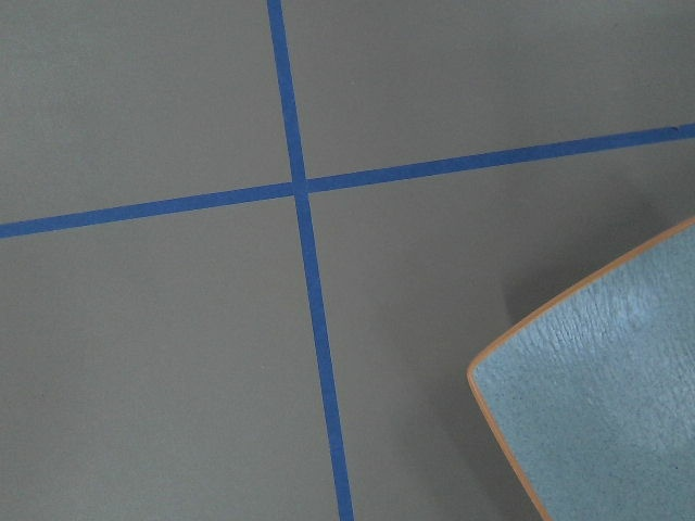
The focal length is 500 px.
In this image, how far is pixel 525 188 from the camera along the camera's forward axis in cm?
35.5

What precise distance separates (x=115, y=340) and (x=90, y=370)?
0.095 feet

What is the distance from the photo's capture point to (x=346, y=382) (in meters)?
0.359

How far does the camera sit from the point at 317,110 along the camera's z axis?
0.359 meters

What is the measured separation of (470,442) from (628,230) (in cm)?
18.5

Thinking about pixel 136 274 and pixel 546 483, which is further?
pixel 136 274

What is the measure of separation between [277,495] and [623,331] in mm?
256

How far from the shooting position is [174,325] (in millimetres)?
362

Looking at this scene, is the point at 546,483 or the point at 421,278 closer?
the point at 546,483

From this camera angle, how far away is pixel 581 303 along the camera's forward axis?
29.9cm

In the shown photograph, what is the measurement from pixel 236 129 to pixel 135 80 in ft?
0.268

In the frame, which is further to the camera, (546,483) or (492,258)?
(492,258)

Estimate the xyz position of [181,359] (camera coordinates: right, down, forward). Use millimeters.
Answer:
(-119, 70, 362)

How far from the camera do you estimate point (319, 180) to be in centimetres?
35.9

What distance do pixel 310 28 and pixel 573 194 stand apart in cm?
22.1

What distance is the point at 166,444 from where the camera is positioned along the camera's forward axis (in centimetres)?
36.3

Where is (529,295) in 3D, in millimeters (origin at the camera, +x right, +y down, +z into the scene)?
(128, 23, 355)

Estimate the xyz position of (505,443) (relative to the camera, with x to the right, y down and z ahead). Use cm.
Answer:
(9.3, 10.6, 29.7)

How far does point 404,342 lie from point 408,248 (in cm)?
6.7

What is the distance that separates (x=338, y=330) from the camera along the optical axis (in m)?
0.359

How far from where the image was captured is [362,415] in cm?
35.9
